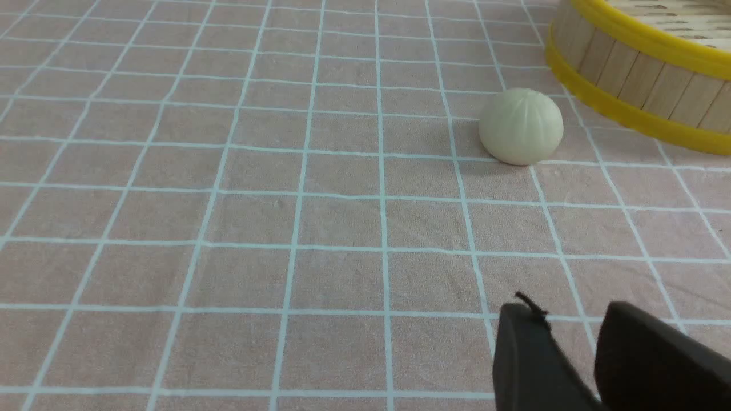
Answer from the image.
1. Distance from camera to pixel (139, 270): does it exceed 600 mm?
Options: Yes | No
No
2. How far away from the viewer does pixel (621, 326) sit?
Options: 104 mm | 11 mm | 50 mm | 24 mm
104 mm
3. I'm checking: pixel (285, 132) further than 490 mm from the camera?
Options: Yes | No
No
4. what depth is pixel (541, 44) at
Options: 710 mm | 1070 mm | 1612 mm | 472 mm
472 mm
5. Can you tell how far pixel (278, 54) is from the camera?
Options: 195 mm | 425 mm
425 mm
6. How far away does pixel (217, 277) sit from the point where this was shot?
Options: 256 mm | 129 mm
256 mm
